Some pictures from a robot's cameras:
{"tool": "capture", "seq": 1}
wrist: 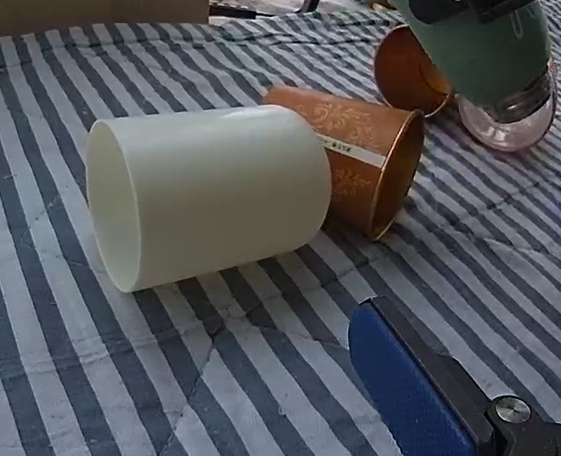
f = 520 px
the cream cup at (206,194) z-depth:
20 cm
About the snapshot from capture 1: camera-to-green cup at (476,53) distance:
23 cm
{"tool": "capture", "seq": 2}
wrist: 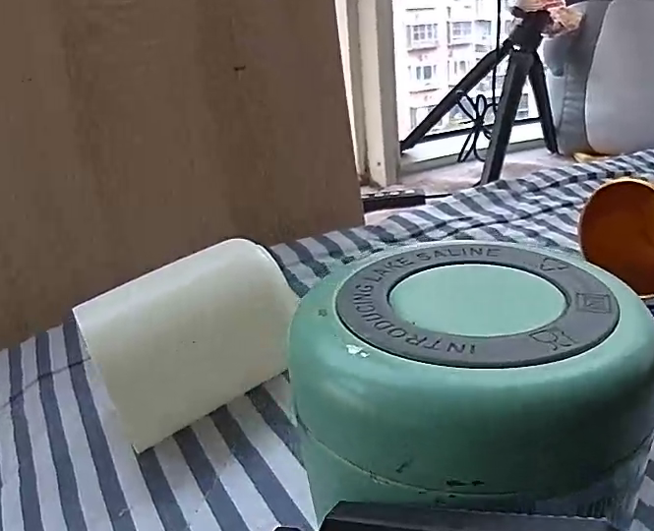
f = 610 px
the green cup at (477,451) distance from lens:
9 cm
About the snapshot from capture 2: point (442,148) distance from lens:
64 cm
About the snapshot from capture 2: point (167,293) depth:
27 cm
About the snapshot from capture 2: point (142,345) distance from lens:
25 cm
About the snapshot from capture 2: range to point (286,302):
29 cm
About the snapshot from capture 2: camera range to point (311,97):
48 cm
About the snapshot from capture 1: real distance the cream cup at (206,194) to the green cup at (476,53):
14 cm
